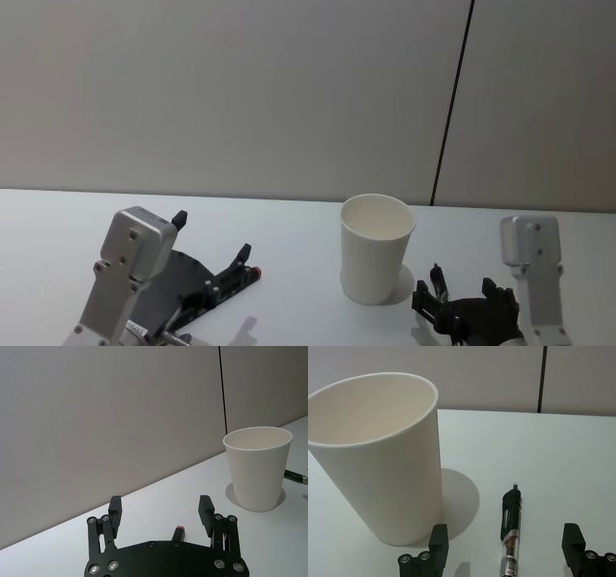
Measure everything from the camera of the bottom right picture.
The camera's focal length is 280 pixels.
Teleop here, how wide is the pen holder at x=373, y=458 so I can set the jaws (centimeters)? about 7.8 cm
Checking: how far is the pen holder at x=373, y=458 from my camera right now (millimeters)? about 148 mm
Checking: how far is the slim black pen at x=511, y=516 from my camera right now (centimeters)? about 23.0 cm
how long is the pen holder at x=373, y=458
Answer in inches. about 4.6 in
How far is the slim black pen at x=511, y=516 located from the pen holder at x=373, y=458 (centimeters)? about 12.3 cm
